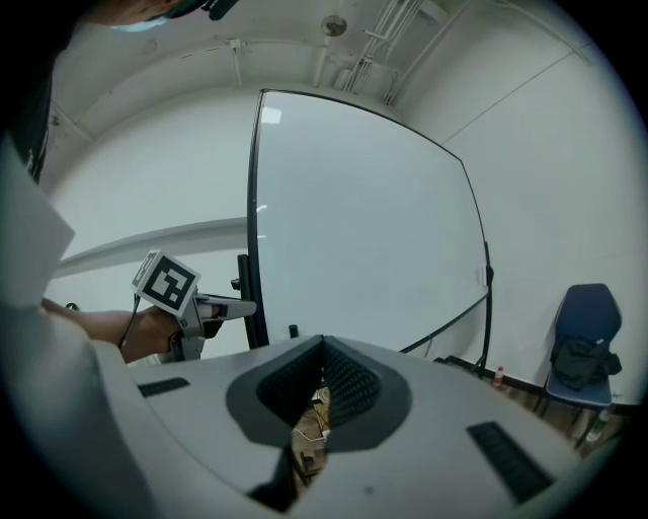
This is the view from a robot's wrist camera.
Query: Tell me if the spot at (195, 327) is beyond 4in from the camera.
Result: yes
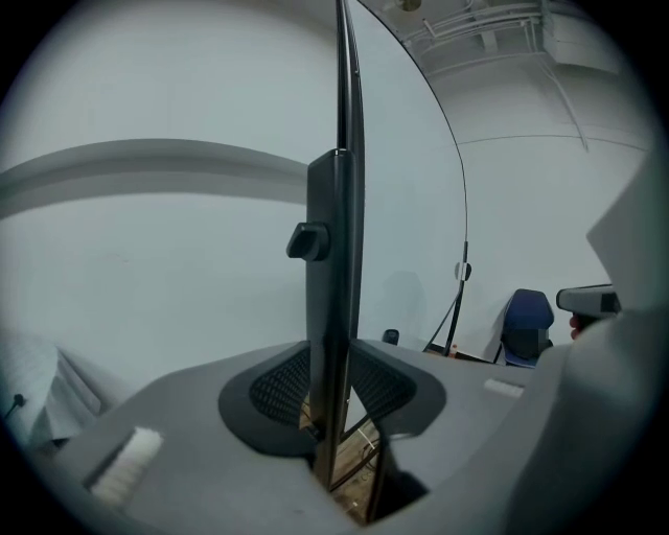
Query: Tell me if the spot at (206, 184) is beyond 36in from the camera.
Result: no
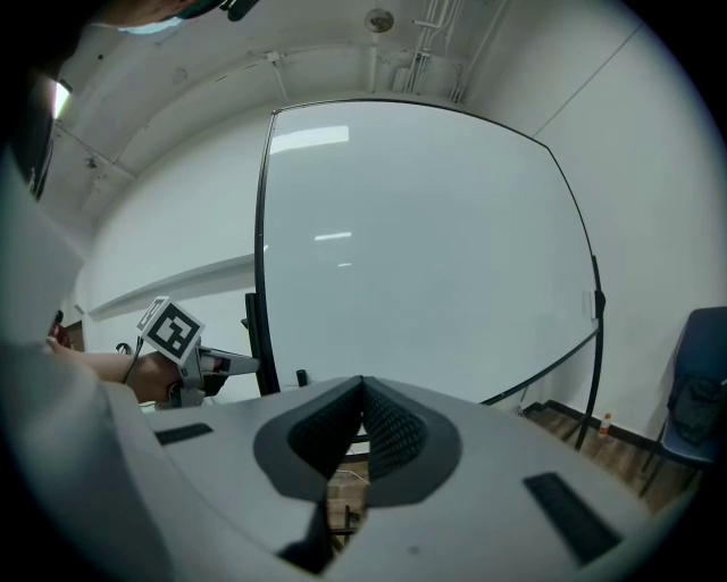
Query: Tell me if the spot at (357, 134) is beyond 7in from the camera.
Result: yes
